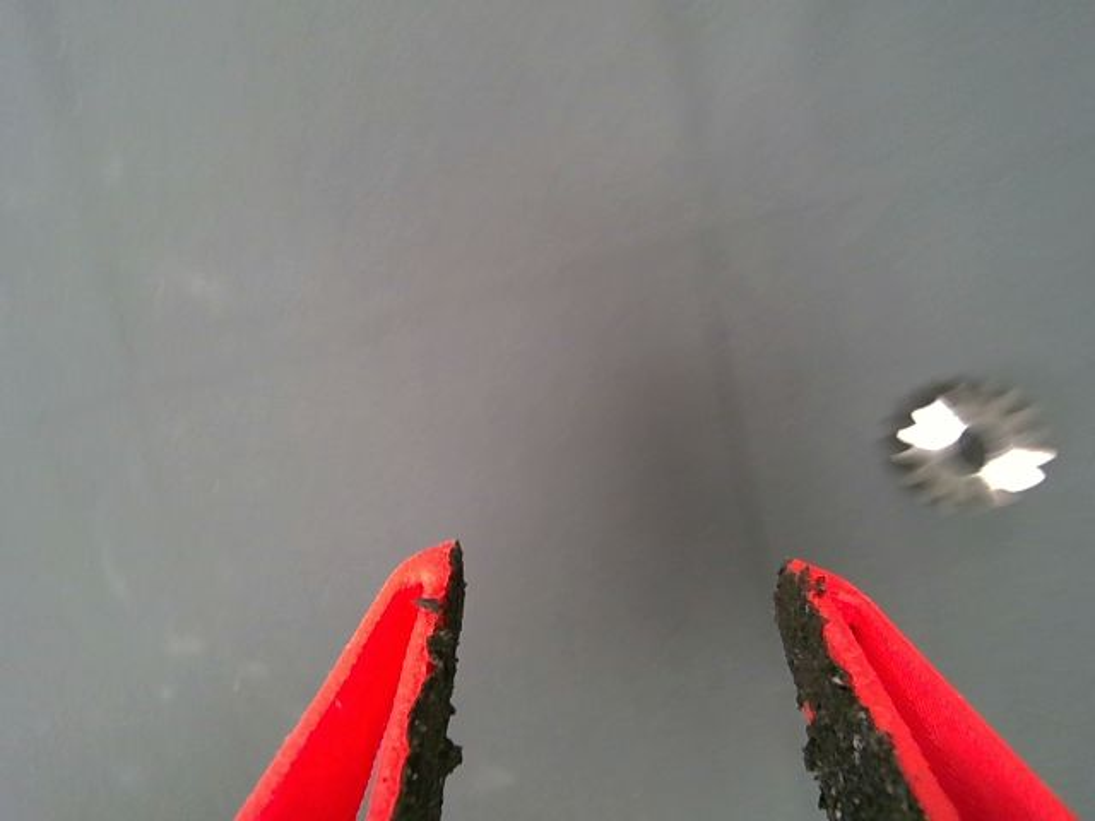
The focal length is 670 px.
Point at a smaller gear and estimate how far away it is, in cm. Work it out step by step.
Position in the image: (976, 452)
Edges: (911, 485), (1032, 407)
Size in pixels = √((1032 - 911)² + (485 - 407)²) = 144 px
Actual size ≈ 5.0 cm
Distance from the camera = focal length × actual size / size in pixels = 670 × 5.0 / 144 = 23.3 cm
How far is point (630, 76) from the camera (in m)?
0.25
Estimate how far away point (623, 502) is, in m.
0.28
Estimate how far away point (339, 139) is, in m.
0.28
